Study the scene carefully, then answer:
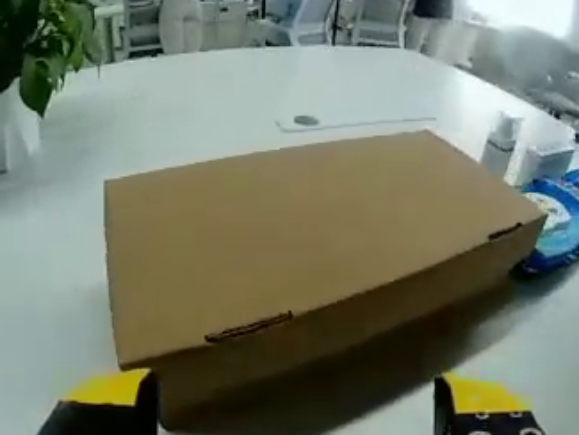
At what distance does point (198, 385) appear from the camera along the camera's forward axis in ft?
0.57

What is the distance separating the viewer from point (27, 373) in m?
0.21

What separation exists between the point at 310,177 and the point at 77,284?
0.721 ft

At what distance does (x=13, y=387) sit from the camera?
0.20 meters

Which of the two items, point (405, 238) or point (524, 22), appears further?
point (524, 22)

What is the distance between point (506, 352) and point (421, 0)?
10.625 feet

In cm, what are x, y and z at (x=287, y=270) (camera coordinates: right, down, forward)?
(-0.1, 2.7, 19.4)

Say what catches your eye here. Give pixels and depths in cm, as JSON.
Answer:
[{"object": "brown cardboard shoe box", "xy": [307, 248], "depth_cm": 20.8}]

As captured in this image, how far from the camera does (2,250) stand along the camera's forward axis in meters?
0.31

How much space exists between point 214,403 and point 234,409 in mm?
13

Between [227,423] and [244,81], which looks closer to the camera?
[227,423]

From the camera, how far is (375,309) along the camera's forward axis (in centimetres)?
19.6

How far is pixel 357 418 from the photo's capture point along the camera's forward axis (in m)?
0.21

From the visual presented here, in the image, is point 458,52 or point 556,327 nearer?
point 556,327

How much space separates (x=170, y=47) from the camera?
2.49m

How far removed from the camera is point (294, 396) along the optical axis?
224 millimetres

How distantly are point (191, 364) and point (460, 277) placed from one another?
169mm

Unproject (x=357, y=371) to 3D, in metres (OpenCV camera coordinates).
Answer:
(0.046, 0.106, 0.240)
